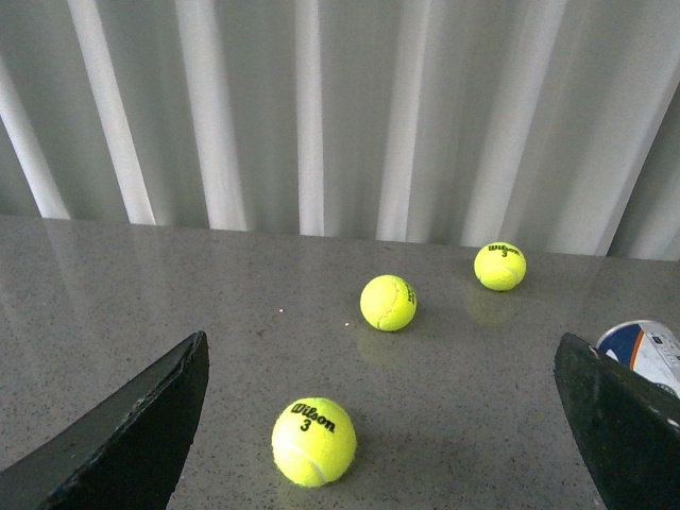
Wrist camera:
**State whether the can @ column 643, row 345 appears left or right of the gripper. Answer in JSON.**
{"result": "right"}

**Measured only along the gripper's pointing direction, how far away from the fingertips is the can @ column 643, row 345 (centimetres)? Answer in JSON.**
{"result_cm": 21.9}

